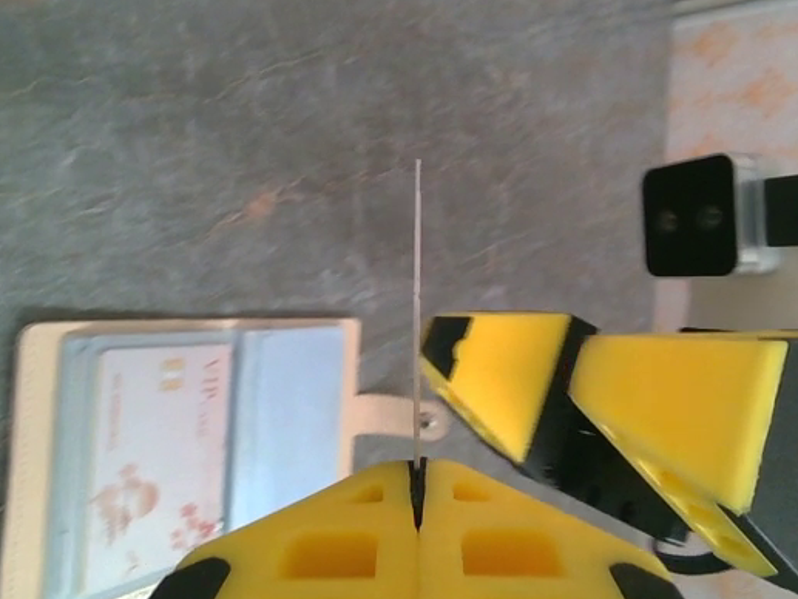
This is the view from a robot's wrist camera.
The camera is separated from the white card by 0.230 meters.
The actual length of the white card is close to 0.085 meters.
